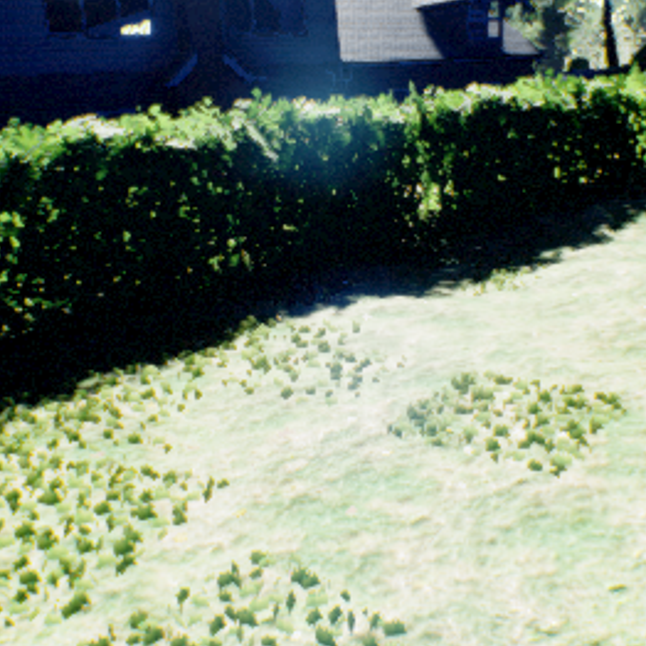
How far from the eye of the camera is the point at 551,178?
16.0m

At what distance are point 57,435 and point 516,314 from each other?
494 cm

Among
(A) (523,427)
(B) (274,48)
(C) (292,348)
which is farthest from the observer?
(B) (274,48)

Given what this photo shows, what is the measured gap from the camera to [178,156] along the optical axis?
382 inches

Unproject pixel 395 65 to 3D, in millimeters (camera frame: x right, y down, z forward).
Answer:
(2362, -8350, 24515)

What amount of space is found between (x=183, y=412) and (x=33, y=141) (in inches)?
159

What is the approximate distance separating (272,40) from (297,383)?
17299mm

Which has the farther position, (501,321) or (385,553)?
(501,321)

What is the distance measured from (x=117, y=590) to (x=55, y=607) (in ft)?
1.00

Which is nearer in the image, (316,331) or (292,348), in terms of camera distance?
(292,348)

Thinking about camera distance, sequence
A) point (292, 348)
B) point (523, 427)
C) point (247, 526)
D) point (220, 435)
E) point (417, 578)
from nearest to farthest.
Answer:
point (417, 578) < point (247, 526) < point (523, 427) < point (220, 435) < point (292, 348)

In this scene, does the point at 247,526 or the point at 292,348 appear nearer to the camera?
the point at 247,526

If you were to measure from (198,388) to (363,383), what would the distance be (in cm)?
148

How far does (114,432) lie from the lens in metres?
6.38

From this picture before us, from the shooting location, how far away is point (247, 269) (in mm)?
11820

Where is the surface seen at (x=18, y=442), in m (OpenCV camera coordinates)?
(-2.31, 0.87, 6.21)

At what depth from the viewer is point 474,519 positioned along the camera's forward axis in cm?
456

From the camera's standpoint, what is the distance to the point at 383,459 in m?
5.39

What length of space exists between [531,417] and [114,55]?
16541mm

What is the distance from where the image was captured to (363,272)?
450 inches

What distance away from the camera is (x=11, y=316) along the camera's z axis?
9.00m

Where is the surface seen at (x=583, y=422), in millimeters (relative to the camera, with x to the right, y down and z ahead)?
(1833, 672, 5605)

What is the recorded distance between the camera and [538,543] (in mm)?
4265
